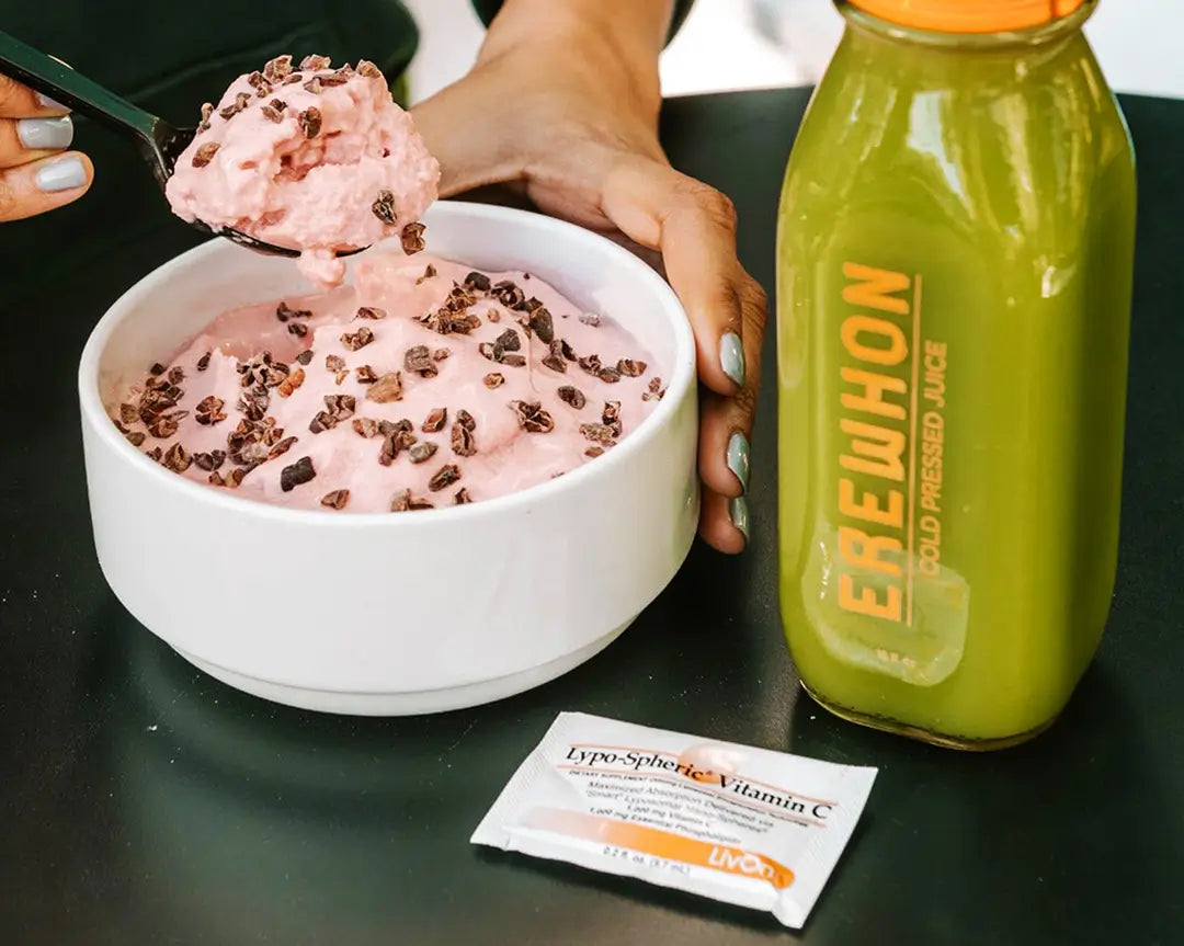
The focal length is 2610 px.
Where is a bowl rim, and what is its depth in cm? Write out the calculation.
Position in the image: (447, 513)
Opposite edges: (83, 413), (694, 361)
Size in pixels = √((694 − 83)² + (413 − 361)²) = 613 px
Real size ≈ 14.2 cm
Depth = focal length × real size / size in pixels = 2610 × 14.2 / 613 = 60.5 cm
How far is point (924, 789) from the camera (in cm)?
56.7
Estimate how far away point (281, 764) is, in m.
0.585
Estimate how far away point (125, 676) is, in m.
0.618
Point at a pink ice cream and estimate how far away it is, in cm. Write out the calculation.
Position in the image: (393, 392)
Opposite edges: (113, 415), (657, 373)
Size in pixels = √((657 − 113)² + (415 − 373)²) = 546 px
Real size ≈ 13.1 cm
Depth = focal length × real size / size in pixels = 2610 × 13.1 / 546 = 62.6 cm
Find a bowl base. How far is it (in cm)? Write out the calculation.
Position in the image: (405, 698)
Opposite edges: (178, 652), (629, 624)
Size in pixels = √((629 − 178)² + (652 − 624)²) = 452 px
Real size ≈ 10.3 cm
Depth = focal length × real size / size in pixels = 2610 × 10.3 / 452 = 59.5 cm
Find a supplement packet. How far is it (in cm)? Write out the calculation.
Position in the image: (681, 812)
Opposite edges: (503, 791), (847, 833)
Size in pixels = √((847 − 503)² + (833 − 791)²) = 347 px
Real size ≈ 7.4 cm
Depth = focal length × real size / size in pixels = 2610 × 7.4 / 347 = 55.7 cm
